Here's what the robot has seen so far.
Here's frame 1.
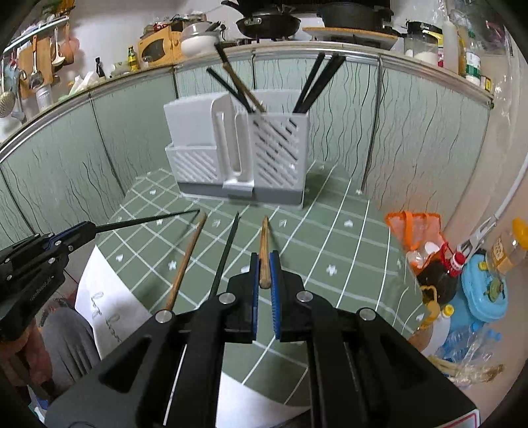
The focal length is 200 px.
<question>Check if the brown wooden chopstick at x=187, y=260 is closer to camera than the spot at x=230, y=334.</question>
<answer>nope</answer>
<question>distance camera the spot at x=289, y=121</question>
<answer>approx. 9.6 inches</answer>
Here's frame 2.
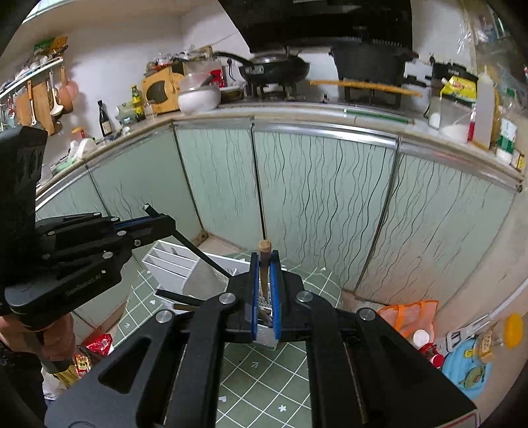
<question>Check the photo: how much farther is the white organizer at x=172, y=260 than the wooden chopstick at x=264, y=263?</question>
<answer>approx. 7.4 inches</answer>
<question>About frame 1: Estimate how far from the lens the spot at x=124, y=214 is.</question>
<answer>approx. 14.0 inches</answer>
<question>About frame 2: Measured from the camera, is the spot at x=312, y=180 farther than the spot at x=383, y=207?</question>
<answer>yep</answer>
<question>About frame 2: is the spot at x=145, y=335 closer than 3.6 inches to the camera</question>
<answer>yep</answer>
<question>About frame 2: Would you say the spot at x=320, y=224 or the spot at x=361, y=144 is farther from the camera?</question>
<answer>the spot at x=320, y=224</answer>
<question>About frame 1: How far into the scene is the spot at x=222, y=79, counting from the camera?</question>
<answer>approx. 8.2 inches</answer>
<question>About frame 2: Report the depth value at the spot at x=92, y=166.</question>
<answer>approx. 22.1 inches</answer>
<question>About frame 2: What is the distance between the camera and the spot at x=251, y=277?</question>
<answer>approx. 3.8 inches</answer>
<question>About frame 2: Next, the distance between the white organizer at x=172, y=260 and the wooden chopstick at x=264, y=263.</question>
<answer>approx. 9.7 inches</answer>
